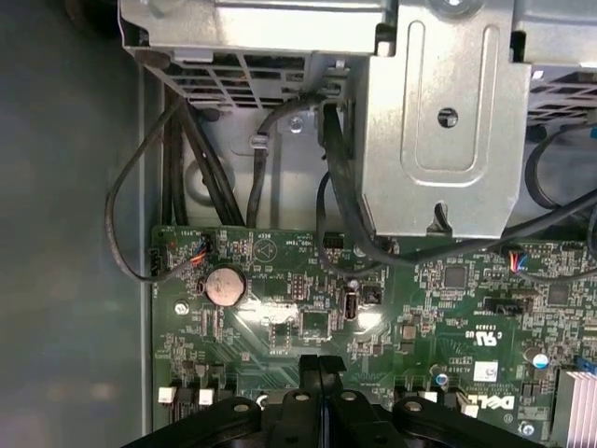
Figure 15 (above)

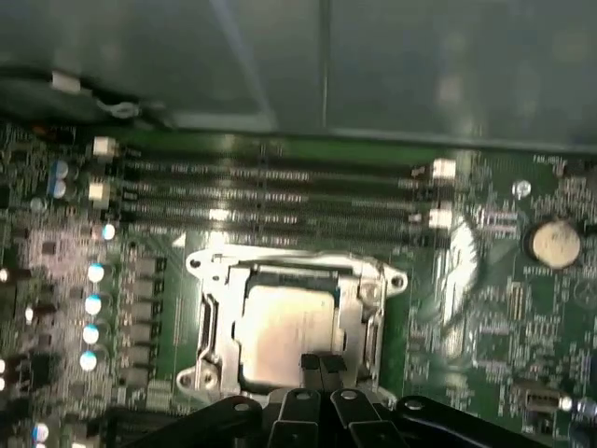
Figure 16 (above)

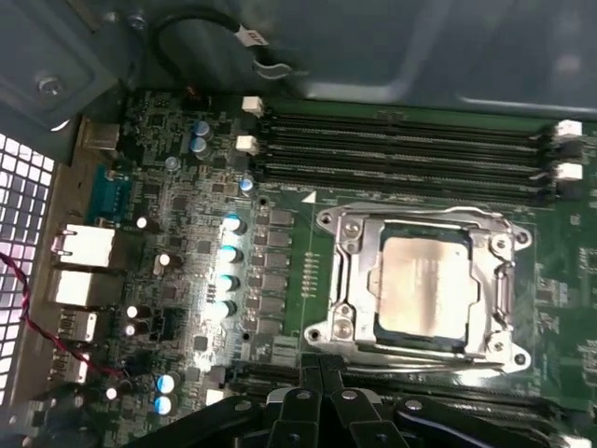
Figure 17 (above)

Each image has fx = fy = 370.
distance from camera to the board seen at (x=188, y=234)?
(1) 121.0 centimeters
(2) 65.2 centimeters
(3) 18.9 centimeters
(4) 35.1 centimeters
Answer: 3
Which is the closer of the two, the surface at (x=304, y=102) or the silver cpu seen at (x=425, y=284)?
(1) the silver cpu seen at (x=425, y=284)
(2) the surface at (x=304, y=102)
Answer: 1
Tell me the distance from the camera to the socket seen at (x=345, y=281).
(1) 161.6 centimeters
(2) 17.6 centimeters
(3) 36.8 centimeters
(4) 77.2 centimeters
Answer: 2
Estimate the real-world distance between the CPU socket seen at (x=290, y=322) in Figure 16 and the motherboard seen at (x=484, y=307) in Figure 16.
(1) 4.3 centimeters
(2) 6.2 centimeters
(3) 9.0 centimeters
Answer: 3
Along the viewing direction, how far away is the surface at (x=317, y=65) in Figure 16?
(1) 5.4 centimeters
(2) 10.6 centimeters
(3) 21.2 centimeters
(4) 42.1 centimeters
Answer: 2
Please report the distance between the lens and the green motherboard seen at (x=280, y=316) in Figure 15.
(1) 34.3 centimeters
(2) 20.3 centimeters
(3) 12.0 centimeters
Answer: 2
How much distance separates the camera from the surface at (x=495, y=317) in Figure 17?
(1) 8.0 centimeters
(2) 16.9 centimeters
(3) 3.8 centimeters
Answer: 2
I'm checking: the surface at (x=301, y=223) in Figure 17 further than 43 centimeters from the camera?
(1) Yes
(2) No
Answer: 2
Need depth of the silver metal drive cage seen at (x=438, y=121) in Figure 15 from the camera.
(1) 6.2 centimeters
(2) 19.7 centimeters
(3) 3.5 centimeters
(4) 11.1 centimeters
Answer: 4
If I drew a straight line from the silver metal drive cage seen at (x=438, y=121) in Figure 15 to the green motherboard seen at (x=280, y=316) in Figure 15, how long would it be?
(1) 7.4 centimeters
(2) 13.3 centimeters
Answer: 2
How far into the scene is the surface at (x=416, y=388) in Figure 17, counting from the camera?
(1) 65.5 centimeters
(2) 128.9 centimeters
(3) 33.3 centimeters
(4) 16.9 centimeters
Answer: 4
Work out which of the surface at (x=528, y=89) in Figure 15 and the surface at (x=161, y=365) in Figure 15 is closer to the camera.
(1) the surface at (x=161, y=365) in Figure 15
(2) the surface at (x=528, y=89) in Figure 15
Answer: 2
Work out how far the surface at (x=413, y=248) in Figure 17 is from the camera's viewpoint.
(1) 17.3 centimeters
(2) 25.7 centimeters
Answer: 1
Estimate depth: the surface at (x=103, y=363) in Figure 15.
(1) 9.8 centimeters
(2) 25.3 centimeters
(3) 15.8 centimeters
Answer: 3
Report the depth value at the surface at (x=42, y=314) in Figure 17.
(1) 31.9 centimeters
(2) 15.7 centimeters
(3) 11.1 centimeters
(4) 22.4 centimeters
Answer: 2
